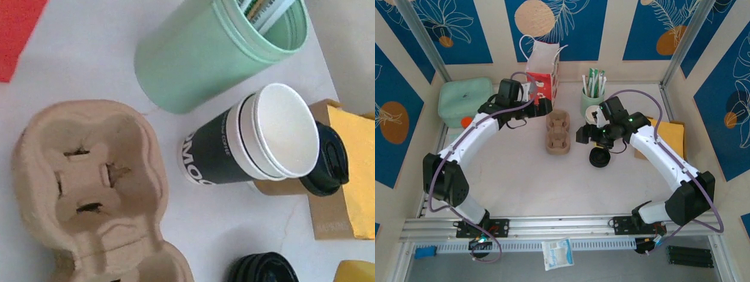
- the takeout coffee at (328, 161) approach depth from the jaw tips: 26.3 cm
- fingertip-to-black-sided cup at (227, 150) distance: 23.1 cm
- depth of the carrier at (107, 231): 23.7 cm
